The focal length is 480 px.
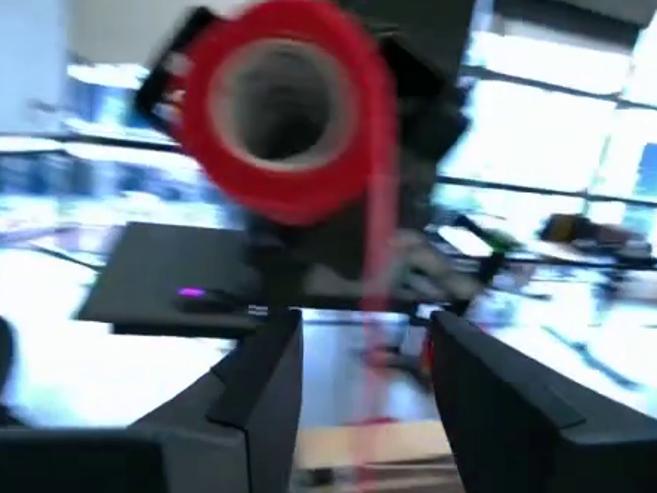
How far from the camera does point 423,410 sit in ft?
7.857

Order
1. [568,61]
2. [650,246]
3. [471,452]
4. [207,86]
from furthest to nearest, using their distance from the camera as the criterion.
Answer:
[568,61]
[650,246]
[207,86]
[471,452]

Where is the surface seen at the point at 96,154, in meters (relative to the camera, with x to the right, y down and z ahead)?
(-1.565, -0.620, 3.193)

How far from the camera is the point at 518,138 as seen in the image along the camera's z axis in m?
3.923

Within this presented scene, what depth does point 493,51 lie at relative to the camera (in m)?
3.623

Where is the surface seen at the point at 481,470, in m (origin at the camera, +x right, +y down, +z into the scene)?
(0.025, 0.037, 0.078)

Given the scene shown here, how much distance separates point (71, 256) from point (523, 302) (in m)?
3.539

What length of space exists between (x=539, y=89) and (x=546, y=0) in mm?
635

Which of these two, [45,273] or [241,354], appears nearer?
[241,354]

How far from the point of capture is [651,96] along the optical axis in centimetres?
393.4

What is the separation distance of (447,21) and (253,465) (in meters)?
3.772

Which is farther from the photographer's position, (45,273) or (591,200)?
(591,200)

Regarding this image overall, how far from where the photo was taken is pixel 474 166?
3.953 metres

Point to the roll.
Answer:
[284, 105]

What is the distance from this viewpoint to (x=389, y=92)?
237 mm

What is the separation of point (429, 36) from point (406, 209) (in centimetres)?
355.4

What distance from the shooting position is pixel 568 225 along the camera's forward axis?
2.683 metres

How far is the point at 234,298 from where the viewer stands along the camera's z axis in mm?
1025
